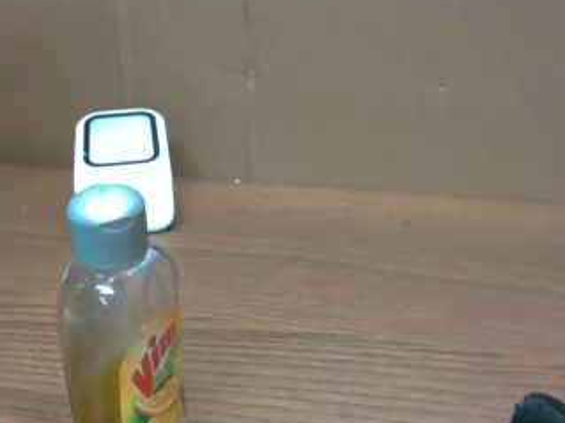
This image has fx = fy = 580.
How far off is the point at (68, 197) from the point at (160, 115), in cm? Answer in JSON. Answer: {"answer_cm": 14.3}
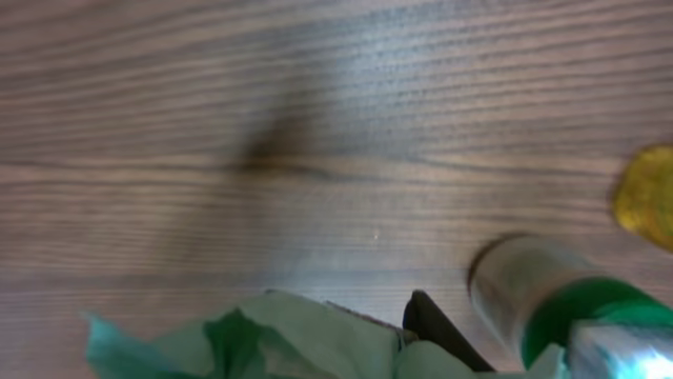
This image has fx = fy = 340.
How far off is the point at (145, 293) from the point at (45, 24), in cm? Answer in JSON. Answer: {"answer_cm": 15.9}
